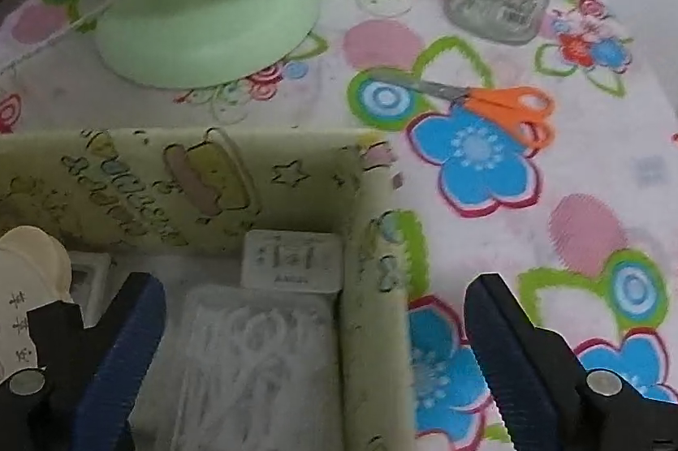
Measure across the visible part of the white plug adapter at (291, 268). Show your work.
Actual size ≈ 2.5 cm
Edge pixels: (290, 292), (295, 231)
Apparent size = √((295 − 290)² + (292 − 231)²) = 61 px
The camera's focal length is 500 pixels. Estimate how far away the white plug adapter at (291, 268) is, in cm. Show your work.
Depth = focal length × actual size / apparent size = 500 × 2.5 / 61 = 20.5 cm
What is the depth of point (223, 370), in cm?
17.2
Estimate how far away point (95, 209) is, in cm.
20.4
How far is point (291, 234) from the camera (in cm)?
20.3
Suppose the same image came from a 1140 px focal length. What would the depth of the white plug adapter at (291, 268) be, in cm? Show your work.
Depth = focal length × actual size / apparent size = 1140 × 2.5 / 61 = 46.7 cm
